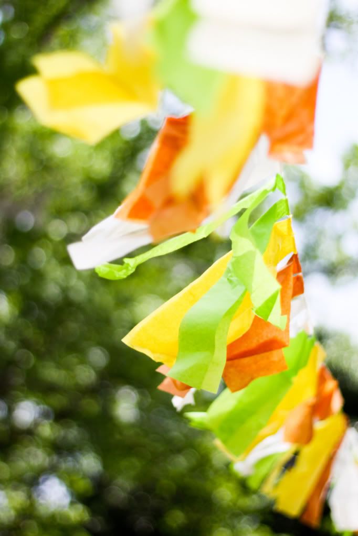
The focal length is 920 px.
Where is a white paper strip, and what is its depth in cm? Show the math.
Position in the image: (256, 51)
Opposite edges: (188, 41), (320, 61)
Size in the image = sqrt((320 - 188)**2 + (61 - 41)**2) = 134 px
Real size ~ 9.8 cm
Distance = focal length * real size / size in the image = 920 * 9.8 / 134 = 67.3 cm
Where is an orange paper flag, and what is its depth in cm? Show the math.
Position in the image: (160, 191)
Opposite edges: (159, 239), (171, 117)
Size in the image = sqrt((171 - 159)**2 + (239 - 117)**2) = 123 px
Real size ~ 10.2 cm
Distance = focal length * real size / size in the image = 920 * 10.2 / 123 = 76.3 cm
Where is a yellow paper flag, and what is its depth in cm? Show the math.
Position in the image: (92, 89)
Opposite edges: (25, 101), (153, 77)
Size in the image = sqrt((153 - 25)**2 + (101 - 77)**2) = 130 px
Real size ~ 10.0 cm
Distance = focal length * real size / size in the image = 920 * 10.0 / 130 = 70.8 cm
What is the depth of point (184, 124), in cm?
82.2
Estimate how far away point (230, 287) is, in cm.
101.0
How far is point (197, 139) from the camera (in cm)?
67.2
